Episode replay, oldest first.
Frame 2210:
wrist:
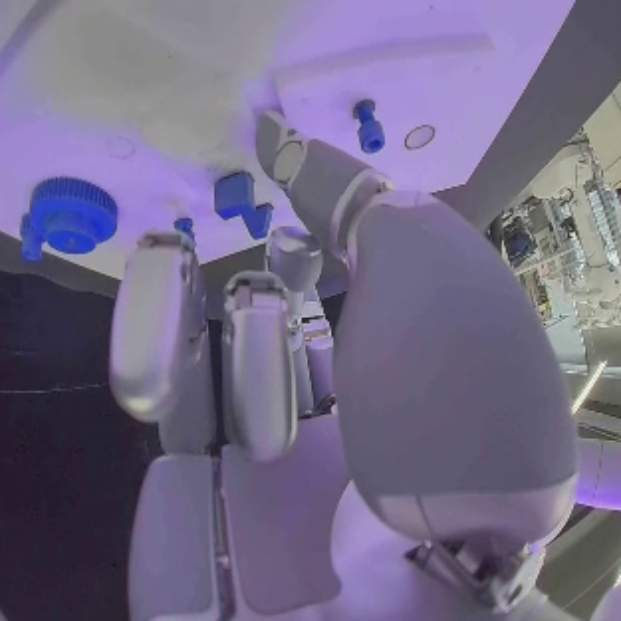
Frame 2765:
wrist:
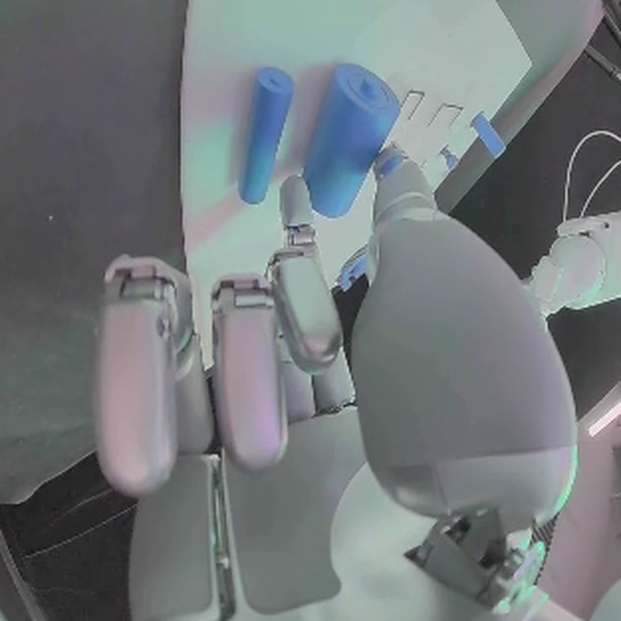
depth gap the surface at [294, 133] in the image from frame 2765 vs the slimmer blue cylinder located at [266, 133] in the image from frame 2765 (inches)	1.1
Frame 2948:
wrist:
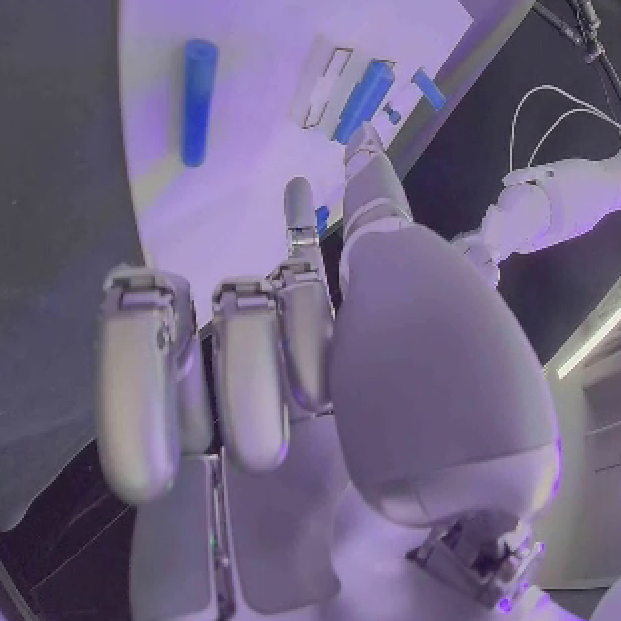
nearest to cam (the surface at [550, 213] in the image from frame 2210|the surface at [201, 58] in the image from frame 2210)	surface at [201, 58] in the image from frame 2210
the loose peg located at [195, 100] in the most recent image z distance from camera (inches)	3.6
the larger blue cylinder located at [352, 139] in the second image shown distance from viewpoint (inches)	3.9
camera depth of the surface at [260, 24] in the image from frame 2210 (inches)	3.0
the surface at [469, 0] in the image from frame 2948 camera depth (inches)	6.6
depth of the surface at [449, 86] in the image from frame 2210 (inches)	4.2
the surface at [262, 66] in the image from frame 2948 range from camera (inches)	4.5
